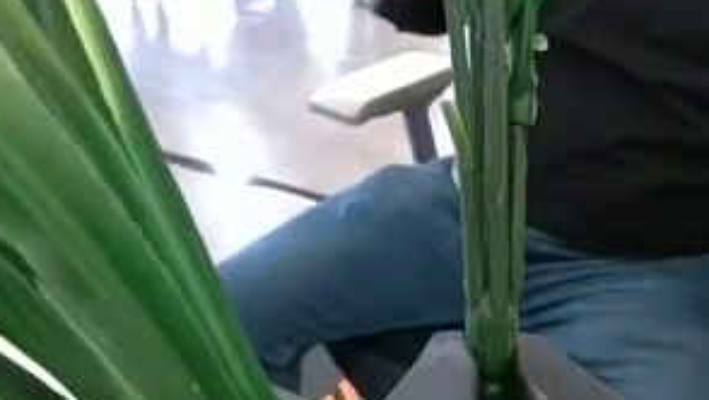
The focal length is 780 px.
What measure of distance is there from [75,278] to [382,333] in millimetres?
713

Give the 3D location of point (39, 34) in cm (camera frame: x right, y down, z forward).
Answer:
(-4.1, -2.1, 10.7)

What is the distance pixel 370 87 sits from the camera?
108.9cm

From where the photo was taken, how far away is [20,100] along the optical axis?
0.10 m

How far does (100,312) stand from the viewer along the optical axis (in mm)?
112

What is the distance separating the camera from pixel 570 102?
2.282 feet

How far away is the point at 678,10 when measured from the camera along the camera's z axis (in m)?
0.64

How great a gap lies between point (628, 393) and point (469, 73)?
0.59 m

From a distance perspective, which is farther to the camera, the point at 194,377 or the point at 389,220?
the point at 389,220

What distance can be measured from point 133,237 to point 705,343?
0.67 meters

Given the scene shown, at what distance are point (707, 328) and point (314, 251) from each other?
388mm

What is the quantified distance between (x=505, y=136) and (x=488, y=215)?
0.035 ft

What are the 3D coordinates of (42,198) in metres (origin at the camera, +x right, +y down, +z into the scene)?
(-0.041, 0.000, 0.106)

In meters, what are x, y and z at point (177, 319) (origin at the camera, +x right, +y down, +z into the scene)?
(-0.025, 0.017, 0.115)

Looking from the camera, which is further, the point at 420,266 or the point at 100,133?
the point at 420,266

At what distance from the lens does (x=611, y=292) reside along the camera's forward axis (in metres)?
0.72

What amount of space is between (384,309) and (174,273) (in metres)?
0.69

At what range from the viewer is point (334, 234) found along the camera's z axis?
0.81 metres

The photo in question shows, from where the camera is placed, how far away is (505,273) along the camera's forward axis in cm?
10.3

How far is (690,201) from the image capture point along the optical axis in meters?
0.70
